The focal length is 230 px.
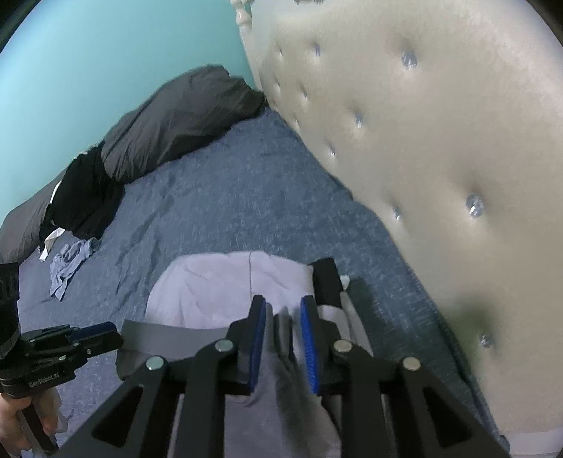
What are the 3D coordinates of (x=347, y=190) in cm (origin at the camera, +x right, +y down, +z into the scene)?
(11.7, -7.0, 39.1)

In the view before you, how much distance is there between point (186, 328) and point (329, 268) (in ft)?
0.441

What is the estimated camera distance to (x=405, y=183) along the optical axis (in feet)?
0.760

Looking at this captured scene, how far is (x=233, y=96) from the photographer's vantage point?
2.096 ft

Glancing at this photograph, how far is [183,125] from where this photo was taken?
2.102ft

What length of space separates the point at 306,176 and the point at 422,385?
0.440 metres

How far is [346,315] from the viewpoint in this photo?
6.46 inches

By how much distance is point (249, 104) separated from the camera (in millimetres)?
685

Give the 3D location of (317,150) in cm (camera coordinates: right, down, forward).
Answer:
(7.9, -17.5, 48.1)

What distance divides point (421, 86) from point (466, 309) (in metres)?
0.220

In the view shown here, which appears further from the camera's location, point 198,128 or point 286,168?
point 198,128

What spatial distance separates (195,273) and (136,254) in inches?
13.72

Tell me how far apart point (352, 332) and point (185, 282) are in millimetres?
163

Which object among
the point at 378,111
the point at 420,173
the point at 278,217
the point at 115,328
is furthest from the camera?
the point at 278,217

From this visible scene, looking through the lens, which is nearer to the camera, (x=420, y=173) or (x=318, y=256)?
(x=420, y=173)

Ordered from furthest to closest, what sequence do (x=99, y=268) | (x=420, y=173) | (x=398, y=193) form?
(x=99, y=268) > (x=398, y=193) > (x=420, y=173)

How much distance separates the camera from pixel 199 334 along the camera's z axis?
158 mm

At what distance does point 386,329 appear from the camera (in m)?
0.218

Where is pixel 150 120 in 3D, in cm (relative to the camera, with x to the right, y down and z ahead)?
(-45.4, -38.8, 63.3)

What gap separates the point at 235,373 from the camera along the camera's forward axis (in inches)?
2.56

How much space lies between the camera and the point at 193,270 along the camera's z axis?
218 mm

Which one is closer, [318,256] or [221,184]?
[318,256]

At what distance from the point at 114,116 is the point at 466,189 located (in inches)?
47.80
